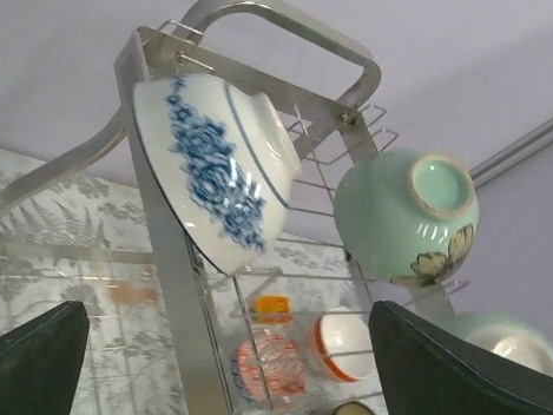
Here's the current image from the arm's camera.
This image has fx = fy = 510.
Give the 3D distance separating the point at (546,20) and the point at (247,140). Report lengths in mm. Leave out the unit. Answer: 579
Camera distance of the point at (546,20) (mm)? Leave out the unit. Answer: 663
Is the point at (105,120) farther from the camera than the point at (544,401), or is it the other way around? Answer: point at (105,120)
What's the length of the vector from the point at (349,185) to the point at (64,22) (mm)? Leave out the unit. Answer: 347
